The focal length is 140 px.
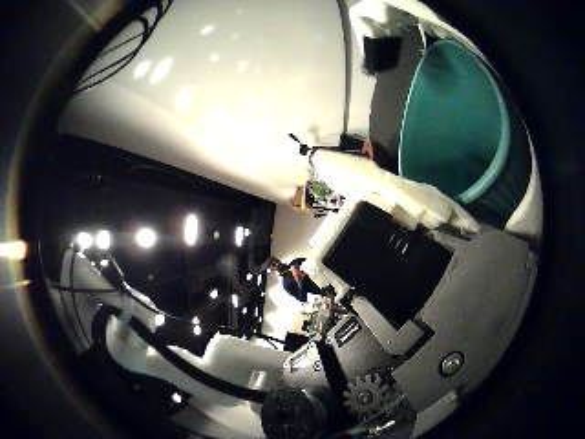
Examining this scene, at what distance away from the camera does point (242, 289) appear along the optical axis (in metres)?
5.033

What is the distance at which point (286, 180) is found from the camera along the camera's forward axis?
2.533 meters

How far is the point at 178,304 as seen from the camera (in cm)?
242.4

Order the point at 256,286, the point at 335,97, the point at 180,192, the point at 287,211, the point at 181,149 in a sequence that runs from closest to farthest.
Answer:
the point at 335,97 < the point at 181,149 < the point at 180,192 < the point at 256,286 < the point at 287,211

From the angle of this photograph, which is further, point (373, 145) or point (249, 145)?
point (249, 145)

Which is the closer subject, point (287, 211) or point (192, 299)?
point (192, 299)

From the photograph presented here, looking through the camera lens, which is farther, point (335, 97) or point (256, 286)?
point (256, 286)

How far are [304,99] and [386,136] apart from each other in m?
0.592

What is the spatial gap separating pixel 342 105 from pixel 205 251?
4.128 m

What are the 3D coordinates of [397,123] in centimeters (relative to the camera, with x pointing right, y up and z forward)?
(34.1, 29.5, 31.4)

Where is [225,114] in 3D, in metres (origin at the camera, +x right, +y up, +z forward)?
(-0.497, 0.782, 0.853)

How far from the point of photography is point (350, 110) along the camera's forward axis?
2.432 feet

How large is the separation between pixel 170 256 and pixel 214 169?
2.240 meters

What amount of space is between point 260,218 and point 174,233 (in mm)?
3675

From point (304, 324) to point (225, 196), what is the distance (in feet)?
19.268

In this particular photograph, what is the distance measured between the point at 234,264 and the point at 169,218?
8.986ft

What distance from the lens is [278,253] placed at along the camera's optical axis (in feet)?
22.511

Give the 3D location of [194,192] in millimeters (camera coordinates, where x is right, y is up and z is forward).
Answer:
(-2325, 559, 2939)

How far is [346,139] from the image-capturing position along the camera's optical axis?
1.033 meters

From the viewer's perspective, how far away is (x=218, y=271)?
3.813m

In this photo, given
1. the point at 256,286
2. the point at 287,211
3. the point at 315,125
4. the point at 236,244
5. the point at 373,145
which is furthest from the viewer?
the point at 287,211

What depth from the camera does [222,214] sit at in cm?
390.9

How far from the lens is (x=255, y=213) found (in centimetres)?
557.2
